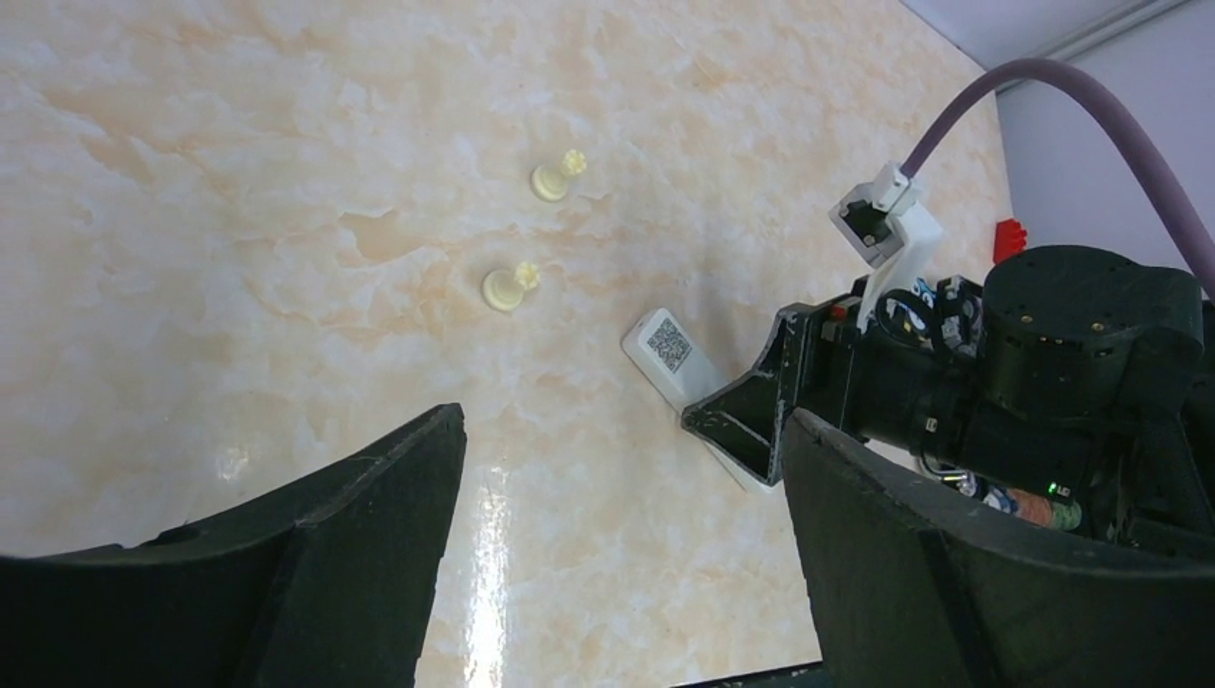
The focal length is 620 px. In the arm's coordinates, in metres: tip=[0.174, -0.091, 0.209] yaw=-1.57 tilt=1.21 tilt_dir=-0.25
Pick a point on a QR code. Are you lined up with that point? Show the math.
QR code: at (668, 343)
Going straight down, the gripper lands at: (392, 469)
Gap right in the image ≈ 0.168 m
Gap up in the image ≈ 0.090 m
Image right, in the arm's axes = (cos(yaw), sin(yaw)) = (cos(-1.57), sin(-1.57)) = (0.001, -1.000)
Image up, in the arm's axes = (-sin(yaw), cos(yaw)) = (1.000, 0.001)
Move = gap right × image right + gap up × image up = 0.168 × (0.001, -1.000) + 0.090 × (1.000, 0.001) = (0.090, -0.168) m
New position = tip + move = (0.174, -0.091) + (0.090, -0.168) = (0.264, -0.259) m
Distance to move = √(0.090² + (-0.168)²) = 0.191 m
Lined up (within 0.02 m)? 0.191 ≥ 0.02, so no
